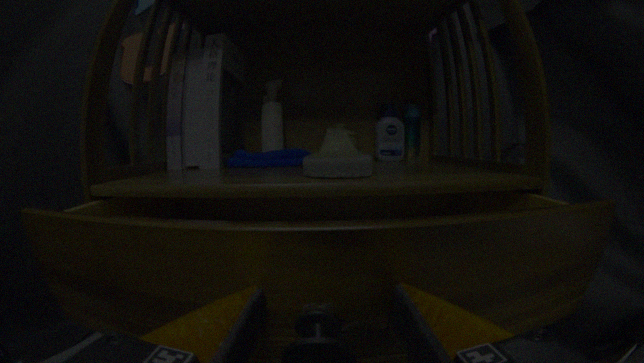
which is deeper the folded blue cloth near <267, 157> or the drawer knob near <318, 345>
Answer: folded blue cloth
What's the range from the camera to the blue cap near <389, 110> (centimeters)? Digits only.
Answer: 54.7
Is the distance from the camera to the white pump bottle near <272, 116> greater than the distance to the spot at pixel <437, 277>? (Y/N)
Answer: Y
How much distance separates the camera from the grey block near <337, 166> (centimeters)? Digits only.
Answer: 26.6
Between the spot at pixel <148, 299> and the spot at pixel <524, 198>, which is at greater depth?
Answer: spot at pixel <524, 198>
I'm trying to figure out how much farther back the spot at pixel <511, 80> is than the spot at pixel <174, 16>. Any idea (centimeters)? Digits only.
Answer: 37.2
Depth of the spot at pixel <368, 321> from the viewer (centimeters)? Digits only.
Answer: 14.0
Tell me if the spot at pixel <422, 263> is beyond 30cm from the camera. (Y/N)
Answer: N
